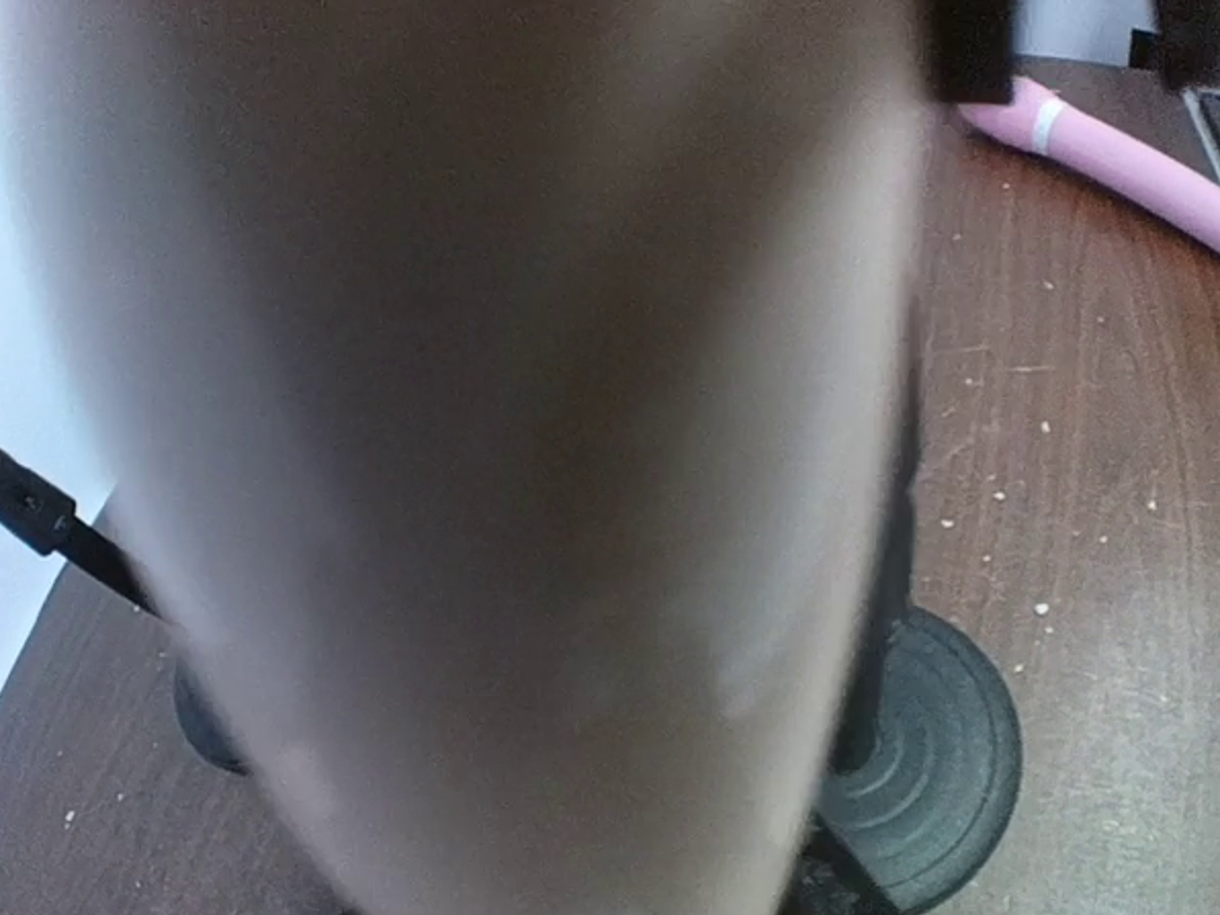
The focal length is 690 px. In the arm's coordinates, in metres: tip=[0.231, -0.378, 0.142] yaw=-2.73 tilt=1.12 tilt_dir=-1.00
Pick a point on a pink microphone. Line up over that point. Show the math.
Pink microphone: at (1036, 123)
Where the gripper would land: (746, 880)
Error right in the picture ≈ 0.223 m
Error up in the picture ≈ 0.336 m
Picture right, in the arm's axes = (cos(yaw), sin(yaw)) = (cos(-2.73), sin(-2.73)) = (-0.916, -0.400)
Picture up, in the arm's axes = (-sin(yaw), cos(yaw)) = (0.400, -0.916)
Move = error right × picture right + error up × picture up = 0.223 × (-0.916, -0.400) + 0.336 × (0.400, -0.916) = (-0.070, -0.397) m
Target = tip + move = (0.231, -0.378) + (-0.070, -0.397) = (0.161, -0.775) m
Distance to move = √((-0.070)² + (-0.397)²) = 0.403 m
Already lined up (within 0.02 m)? 0.403 ≥ 0.02, so no
